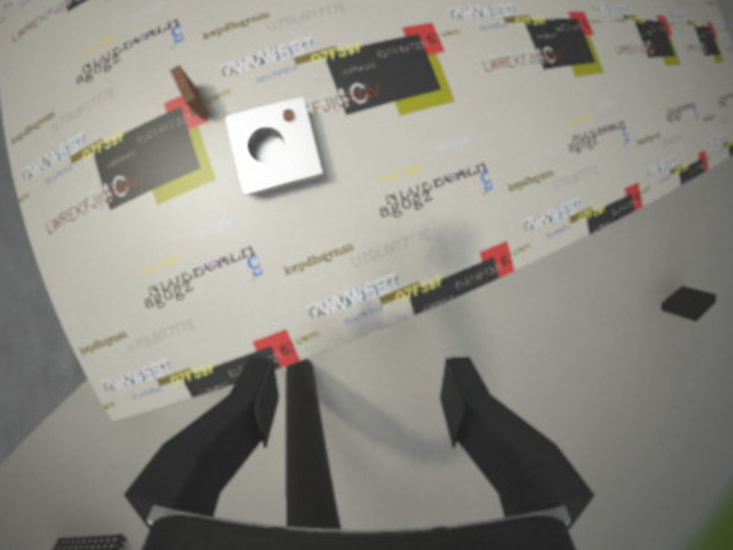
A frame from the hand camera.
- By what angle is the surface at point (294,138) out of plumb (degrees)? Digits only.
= 90
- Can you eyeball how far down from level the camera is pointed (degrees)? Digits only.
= 75
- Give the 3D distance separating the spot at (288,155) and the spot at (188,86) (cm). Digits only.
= 9.8
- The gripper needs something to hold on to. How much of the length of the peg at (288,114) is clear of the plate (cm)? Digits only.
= 0.6
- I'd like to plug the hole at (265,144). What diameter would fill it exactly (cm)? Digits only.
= 3.1
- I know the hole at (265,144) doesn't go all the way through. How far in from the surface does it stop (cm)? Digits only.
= 3.9
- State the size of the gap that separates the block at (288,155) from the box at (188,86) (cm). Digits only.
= 2.7
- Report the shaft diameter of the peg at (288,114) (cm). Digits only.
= 1.0
